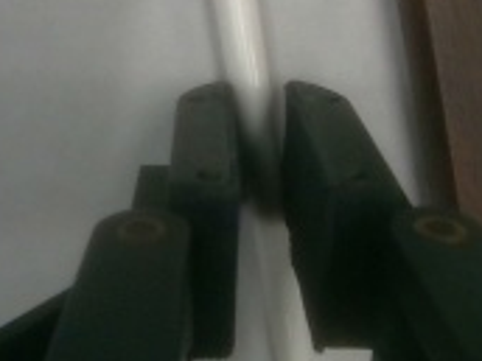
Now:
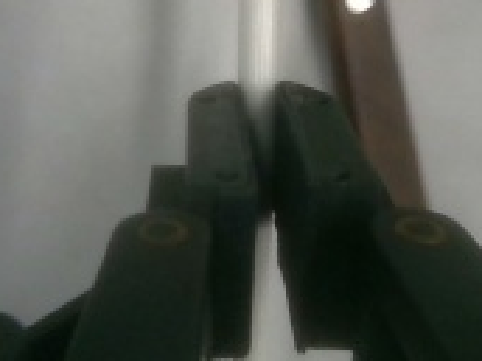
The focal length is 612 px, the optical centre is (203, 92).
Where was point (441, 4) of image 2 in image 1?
out of view
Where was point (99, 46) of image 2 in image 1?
[95, 19]
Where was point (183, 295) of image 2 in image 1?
on the gripper
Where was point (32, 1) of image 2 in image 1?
out of view
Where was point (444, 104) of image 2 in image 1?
out of view
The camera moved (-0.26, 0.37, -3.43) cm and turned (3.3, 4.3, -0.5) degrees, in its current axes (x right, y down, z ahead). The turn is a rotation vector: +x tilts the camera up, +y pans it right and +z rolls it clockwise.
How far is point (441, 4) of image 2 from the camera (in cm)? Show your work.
In image 1: out of view, so can't triangulate
Estimated depth ~ 14.8 cm
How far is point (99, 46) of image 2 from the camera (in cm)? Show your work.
In image 1: (95, 19)
Lens distortion: small
Without the rotation = (95, 19) rotated by (-3.3, -4.3, 0.5) degrees = (48, 53)
Shift in x = 48 - 99 = -51 px
Pixels from centre = 48 - 203 = -155 px
Depth = (focal length * move right - pixels from centre * move ahead) / shift = (612 * (-0.26) - (-155) * (-3.43)) / (-51) = (-159.12 - 531.65) / (-51) = -690.77 / (-51) = 13.5 cm
